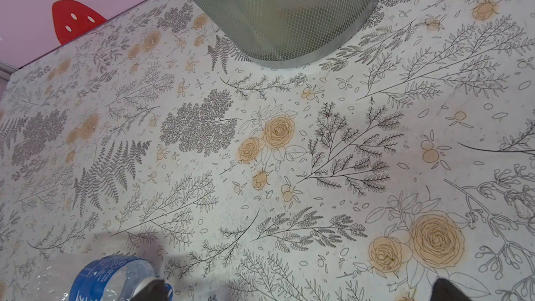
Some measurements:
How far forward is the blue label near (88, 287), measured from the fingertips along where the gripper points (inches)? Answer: 4.2 in
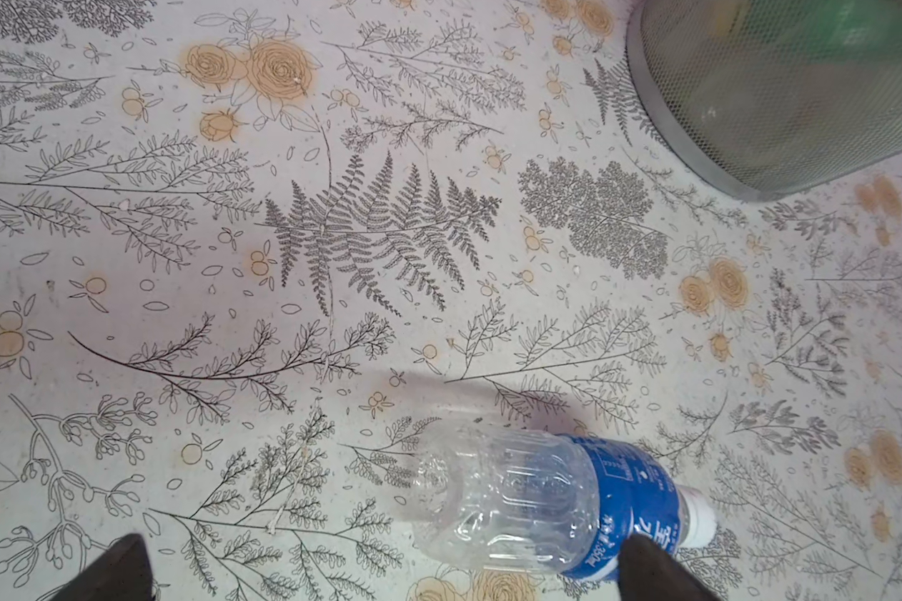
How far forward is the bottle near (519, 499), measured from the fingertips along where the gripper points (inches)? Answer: 3.4 in
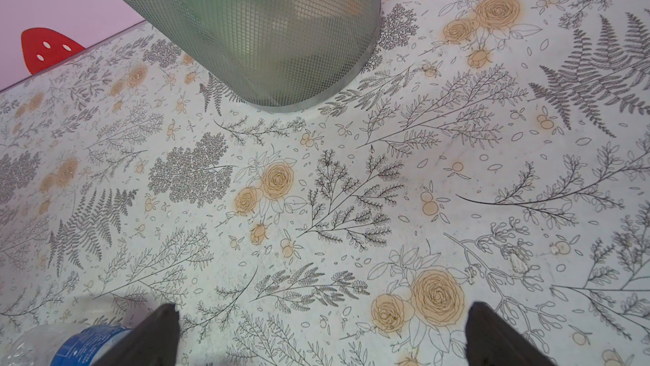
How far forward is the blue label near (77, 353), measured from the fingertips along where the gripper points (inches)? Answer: 3.8 in
